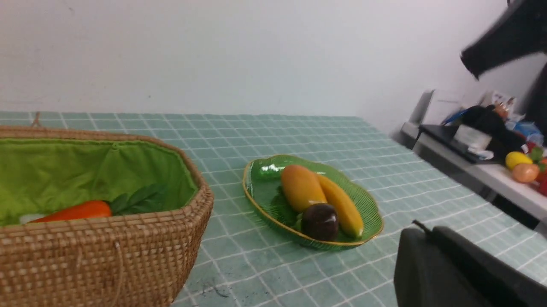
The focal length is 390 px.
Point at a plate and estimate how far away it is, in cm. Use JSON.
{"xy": [263, 169], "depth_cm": 68.5}
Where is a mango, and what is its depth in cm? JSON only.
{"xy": [302, 191], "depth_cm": 61.1}
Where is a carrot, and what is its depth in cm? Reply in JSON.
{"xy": [94, 209], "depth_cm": 41.8}
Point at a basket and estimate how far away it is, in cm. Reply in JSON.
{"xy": [107, 261], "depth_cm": 32.9}
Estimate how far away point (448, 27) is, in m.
1.215
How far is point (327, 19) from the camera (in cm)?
93.0
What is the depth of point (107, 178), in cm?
45.2
